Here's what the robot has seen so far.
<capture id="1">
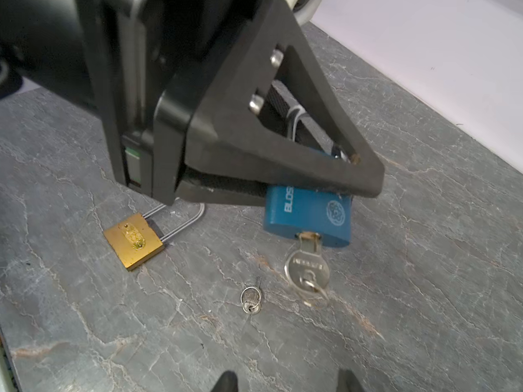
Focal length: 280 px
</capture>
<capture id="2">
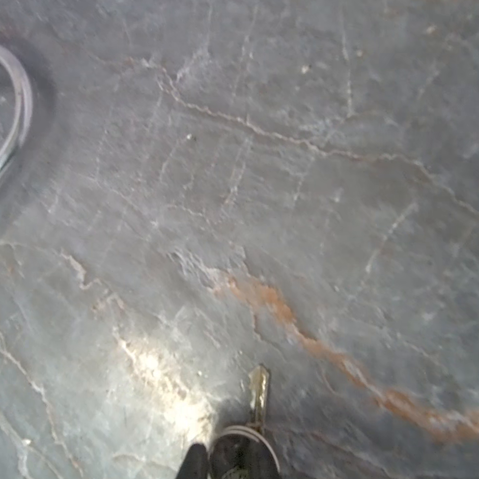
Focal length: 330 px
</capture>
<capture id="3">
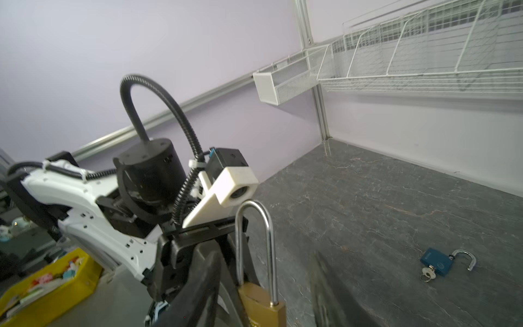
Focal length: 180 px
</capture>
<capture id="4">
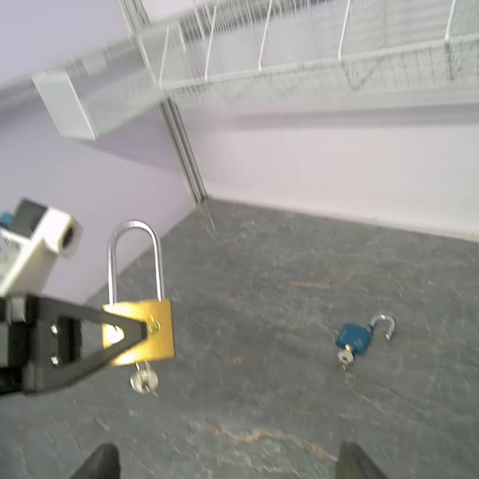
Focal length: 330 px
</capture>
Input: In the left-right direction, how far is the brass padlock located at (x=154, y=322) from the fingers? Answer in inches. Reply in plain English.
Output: The TCP must translate sideways to align with the brass padlock located at (x=154, y=322), by 2 in to the left.
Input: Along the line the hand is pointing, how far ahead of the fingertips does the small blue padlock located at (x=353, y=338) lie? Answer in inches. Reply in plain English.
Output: The axial distance from the jaws to the small blue padlock located at (x=353, y=338) is 12 in.
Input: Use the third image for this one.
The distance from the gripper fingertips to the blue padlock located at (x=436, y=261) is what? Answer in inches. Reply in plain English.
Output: The distance from the fingertips to the blue padlock located at (x=436, y=261) is 17 in.
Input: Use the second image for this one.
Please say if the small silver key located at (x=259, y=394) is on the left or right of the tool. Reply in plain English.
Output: With respect to the fingers, the small silver key located at (x=259, y=394) is located on the right.
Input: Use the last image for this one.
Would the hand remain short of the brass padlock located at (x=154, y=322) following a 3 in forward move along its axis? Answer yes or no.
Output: yes
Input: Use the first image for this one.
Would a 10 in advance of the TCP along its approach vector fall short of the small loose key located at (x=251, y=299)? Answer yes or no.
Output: no
